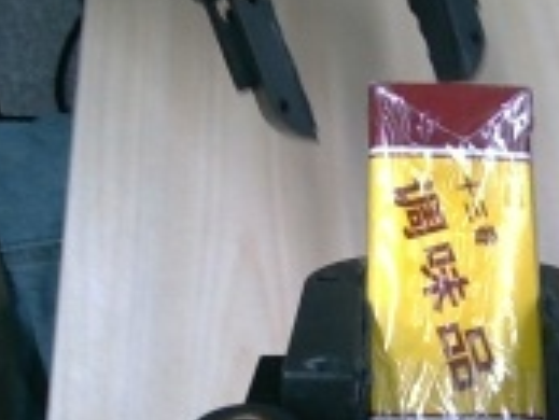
Along the camera's viewing axis, the spot at 437,240 is 0.093m out.
Of the spot at 72,298 and the spot at 53,221, the camera is closer to the spot at 72,298.
Comparing the spot at 95,124 and the spot at 69,337, the smaller distance from the camera belongs to the spot at 69,337.
The z-distance from the camera to the spot at 172,256 is 0.276m.
From the lens, the spot at 318,46 is about 0.319m away.
